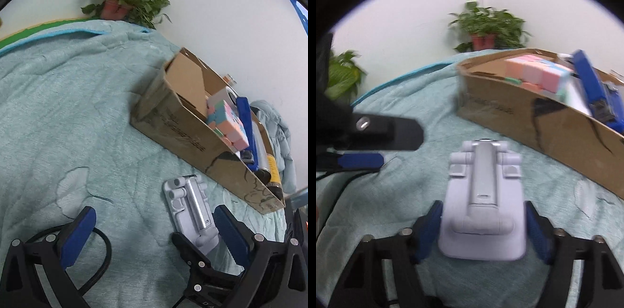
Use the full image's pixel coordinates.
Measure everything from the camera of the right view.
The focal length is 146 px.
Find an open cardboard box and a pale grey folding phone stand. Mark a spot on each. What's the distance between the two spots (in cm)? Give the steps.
Open cardboard box: pixel (564, 123), depth: about 11.0 cm
Pale grey folding phone stand: pixel (483, 201), depth: about 10.4 cm
Gap across the image: about 9.5 cm
Depth gap = 11.0 - 10.4 = 0.6 cm
Distance = sqrt(gap across the image^2 + depth gap^2) = sqrt(9.5^2 + 0.6^2) = 9.5 cm
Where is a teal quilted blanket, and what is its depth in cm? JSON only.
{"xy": [391, 189], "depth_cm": 13.9}
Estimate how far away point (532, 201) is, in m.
0.128
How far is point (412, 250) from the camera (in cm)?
6.4
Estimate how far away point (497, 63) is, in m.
0.212
